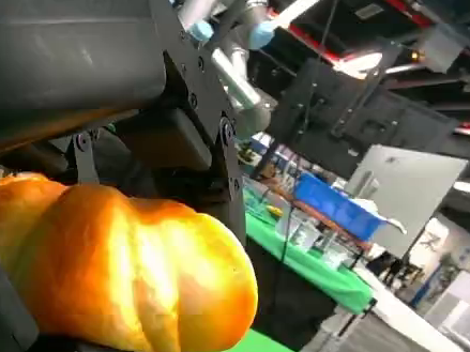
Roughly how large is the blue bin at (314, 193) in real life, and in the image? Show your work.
Physical size ≈ 23.0 cm
Edges: (298, 183), (374, 231)
Apparent size = √((374 − 298)² + (231 − 183)²) = 90 px
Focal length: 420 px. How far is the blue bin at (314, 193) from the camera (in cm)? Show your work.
Distance = focal length × physical size ÷ apparent size = 420 × 23.0 ÷ 90 = 107.3 cm
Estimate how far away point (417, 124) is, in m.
2.139
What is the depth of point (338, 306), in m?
1.031
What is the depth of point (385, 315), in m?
1.132
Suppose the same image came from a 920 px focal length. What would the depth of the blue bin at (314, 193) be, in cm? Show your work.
Distance = focal length × physical size ÷ apparent size = 920 × 23.0 ÷ 90 = 235.1 cm
